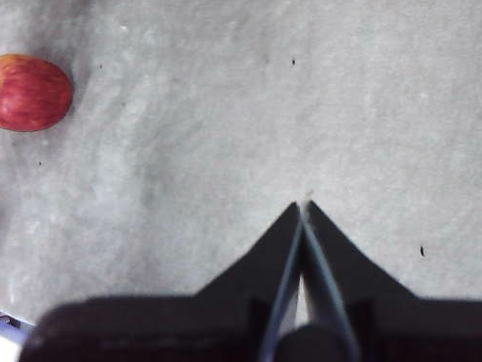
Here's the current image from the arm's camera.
Compared with the fingertips, the apple at pixel (30, 98) sits off to the side by 24.9 cm left.
From the viewpoint of this photo, the apple at pixel (30, 98) is 39.7 cm away.
